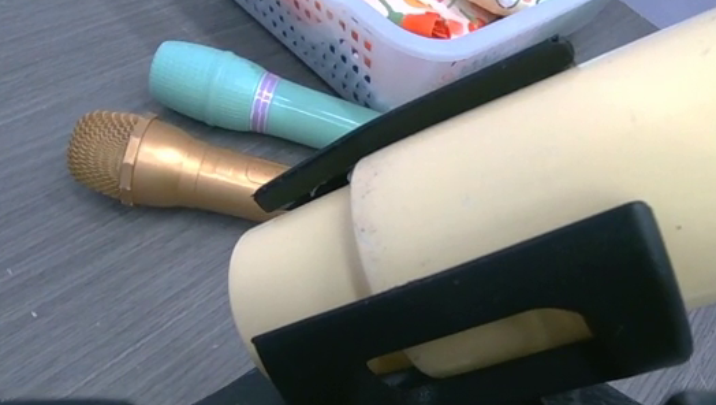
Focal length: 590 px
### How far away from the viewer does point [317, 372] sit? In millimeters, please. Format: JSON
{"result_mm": 70}

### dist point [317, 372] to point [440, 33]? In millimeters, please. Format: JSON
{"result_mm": 329}

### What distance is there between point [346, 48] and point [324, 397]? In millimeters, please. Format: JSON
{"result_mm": 311}

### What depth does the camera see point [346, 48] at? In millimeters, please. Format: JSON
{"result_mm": 361}

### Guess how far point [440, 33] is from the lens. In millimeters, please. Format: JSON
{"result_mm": 369}

